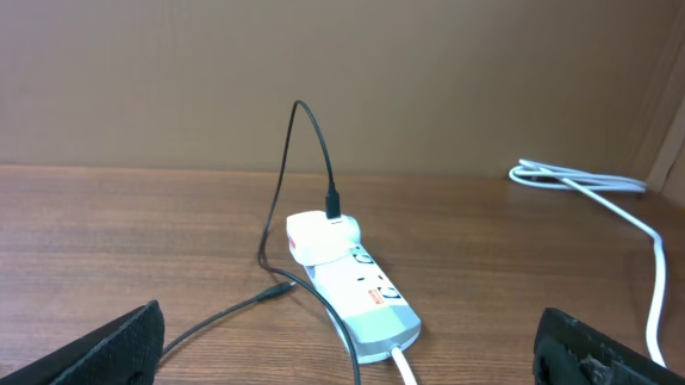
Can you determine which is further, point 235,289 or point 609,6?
point 609,6

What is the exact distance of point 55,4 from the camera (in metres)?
0.523

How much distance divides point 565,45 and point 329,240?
473 mm

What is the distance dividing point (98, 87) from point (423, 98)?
1.610 feet

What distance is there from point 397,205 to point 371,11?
27.6cm

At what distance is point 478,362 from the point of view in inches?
12.25

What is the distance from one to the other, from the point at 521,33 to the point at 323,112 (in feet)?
1.030

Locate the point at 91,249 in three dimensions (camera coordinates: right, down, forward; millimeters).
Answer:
(-278, 63, 431)

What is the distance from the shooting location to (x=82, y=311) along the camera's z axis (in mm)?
347

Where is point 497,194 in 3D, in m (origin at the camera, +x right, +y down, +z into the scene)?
(0.240, 0.003, 0.592)

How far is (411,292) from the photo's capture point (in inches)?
15.17

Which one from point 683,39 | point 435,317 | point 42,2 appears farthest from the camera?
point 683,39

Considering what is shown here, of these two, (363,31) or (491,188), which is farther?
(491,188)

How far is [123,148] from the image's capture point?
2.035 ft

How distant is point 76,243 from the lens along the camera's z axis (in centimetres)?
43.9

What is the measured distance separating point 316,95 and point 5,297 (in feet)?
1.410

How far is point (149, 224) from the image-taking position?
1.575ft

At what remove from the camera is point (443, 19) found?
54.1 cm

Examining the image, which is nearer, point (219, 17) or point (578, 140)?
point (219, 17)

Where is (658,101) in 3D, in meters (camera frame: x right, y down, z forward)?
(0.506, -0.145, 0.599)

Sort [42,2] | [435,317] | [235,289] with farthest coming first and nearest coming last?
[42,2]
[235,289]
[435,317]

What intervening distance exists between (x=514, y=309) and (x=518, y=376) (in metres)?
0.077

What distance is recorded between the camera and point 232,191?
0.567 meters
